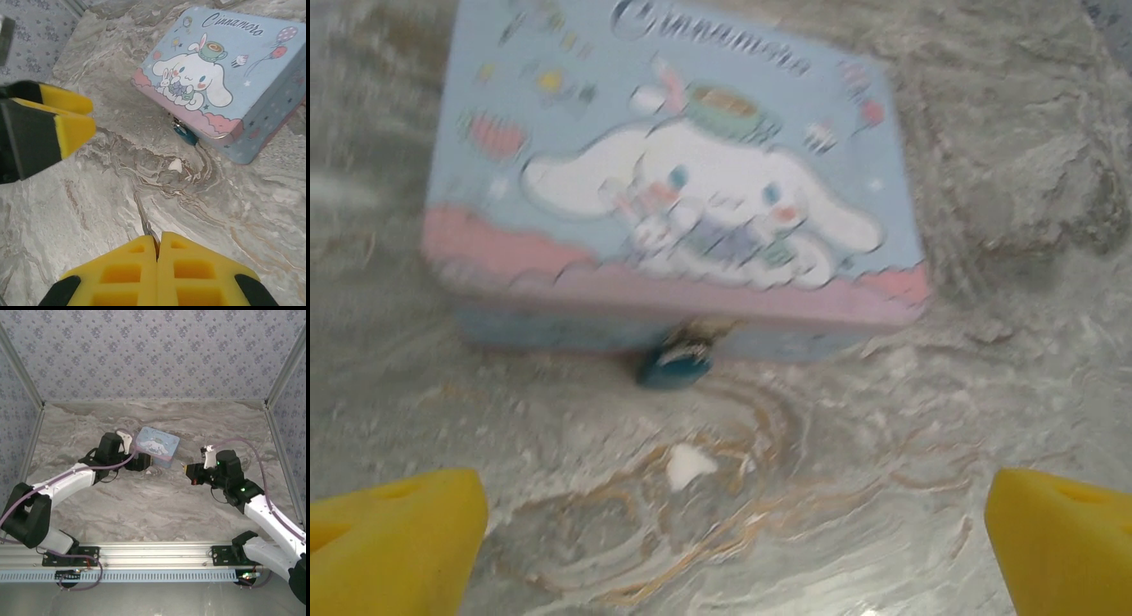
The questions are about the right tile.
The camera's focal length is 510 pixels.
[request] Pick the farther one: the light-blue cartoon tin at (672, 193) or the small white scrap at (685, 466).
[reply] the small white scrap
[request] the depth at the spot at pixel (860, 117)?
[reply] about 21 cm
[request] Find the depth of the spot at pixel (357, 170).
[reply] about 20 cm
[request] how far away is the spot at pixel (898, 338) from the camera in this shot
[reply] about 28 cm
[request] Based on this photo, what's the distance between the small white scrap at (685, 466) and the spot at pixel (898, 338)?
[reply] about 14 cm
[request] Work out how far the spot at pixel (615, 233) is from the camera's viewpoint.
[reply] about 15 cm
